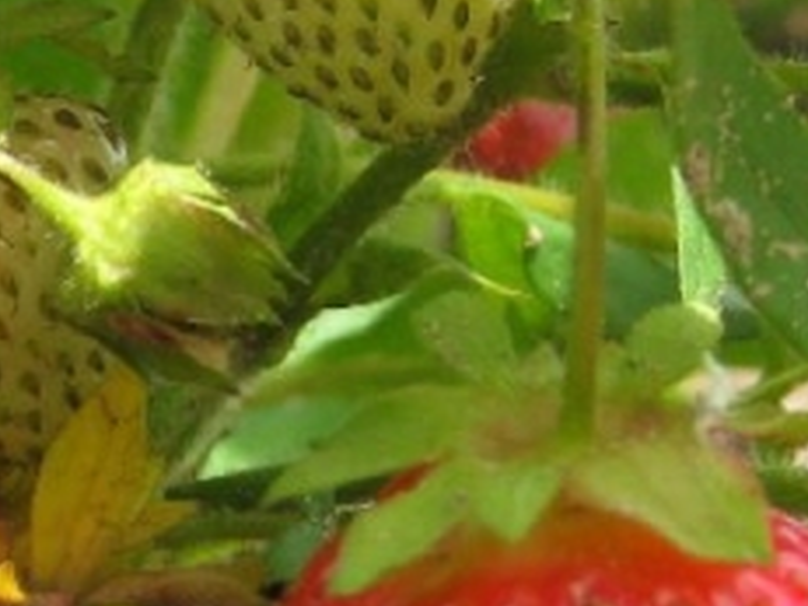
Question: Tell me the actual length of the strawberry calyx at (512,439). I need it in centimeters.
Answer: 2.7 centimeters

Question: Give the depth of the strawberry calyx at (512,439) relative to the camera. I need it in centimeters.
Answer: 30.2 centimeters

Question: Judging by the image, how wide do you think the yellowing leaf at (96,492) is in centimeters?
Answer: 0.9 centimeters

